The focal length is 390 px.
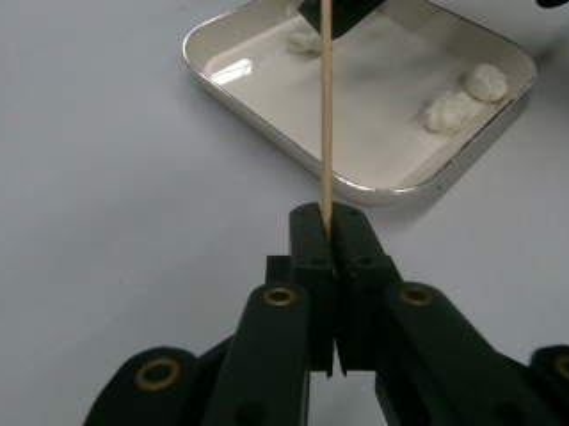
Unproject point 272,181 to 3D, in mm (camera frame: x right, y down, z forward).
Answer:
(-5, -14, 177)

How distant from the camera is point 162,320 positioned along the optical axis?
139mm

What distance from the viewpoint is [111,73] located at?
0.216 metres

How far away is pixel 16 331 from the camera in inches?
5.29

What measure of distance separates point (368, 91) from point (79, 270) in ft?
0.553

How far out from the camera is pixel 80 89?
0.679 feet

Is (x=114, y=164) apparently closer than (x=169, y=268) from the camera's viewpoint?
No

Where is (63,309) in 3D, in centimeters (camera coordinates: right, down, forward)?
(-8.1, 3.5, 13.9)

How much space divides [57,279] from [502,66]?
251 mm

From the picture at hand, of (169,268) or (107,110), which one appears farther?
(107,110)

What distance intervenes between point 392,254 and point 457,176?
0.058 metres

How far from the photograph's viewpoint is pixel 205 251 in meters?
0.156

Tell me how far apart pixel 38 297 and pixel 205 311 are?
0.062 m

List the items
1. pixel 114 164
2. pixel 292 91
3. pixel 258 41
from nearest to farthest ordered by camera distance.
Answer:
pixel 114 164
pixel 292 91
pixel 258 41

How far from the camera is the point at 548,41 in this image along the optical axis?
0.839ft

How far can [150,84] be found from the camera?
21.1cm

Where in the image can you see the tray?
(262, 114)

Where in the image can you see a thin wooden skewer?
(326, 107)

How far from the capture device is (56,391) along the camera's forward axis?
124 mm
